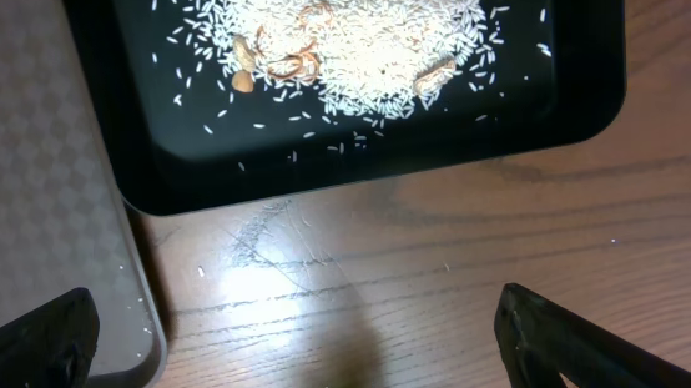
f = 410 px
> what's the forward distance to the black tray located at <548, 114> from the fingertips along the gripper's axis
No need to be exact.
17cm ahead.
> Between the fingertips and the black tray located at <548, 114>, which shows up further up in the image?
The black tray located at <548, 114> is further up in the image.
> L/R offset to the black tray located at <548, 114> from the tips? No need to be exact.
16cm right, roughly.
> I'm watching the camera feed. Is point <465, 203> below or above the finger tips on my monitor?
In the picture, point <465, 203> is above the finger tips.
